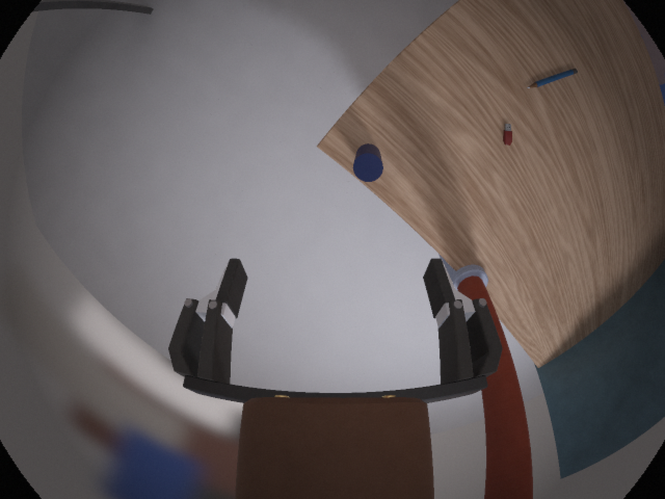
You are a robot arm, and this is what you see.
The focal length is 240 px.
estimated depth of the pen located at (542, 82): 8.3 inches
viewer distance to point (157, 285): 70.8 inches
the cylinder located at (368, 163) distance from viewpoint: 11.6 inches
the plug located at (507, 134) camera distance: 11.2 inches
